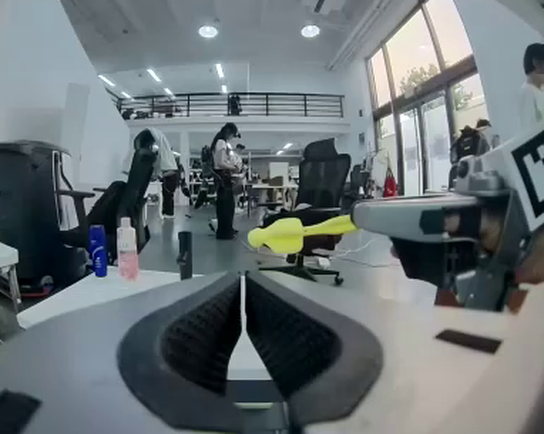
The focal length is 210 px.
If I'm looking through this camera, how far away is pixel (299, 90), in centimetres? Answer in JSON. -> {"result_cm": 576.6}
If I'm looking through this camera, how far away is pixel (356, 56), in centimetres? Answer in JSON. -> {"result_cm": 492.1}
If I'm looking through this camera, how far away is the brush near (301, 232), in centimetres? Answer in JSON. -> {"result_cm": 21.4}
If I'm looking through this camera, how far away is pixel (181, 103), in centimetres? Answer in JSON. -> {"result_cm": 568.2}
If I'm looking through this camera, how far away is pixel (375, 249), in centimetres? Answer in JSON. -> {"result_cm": 260.5}
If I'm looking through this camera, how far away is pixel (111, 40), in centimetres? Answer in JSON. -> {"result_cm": 386.6}
